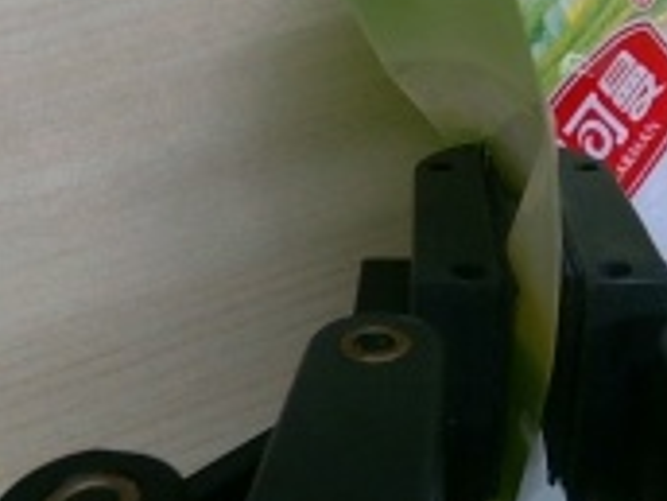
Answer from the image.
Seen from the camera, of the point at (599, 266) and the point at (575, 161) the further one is the point at (575, 161).
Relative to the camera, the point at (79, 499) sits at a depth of 6.5 centimetres.
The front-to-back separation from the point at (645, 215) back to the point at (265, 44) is 2.9 centimetres.
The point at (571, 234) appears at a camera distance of 8.6 centimetres.
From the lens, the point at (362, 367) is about 7.3 centimetres away.
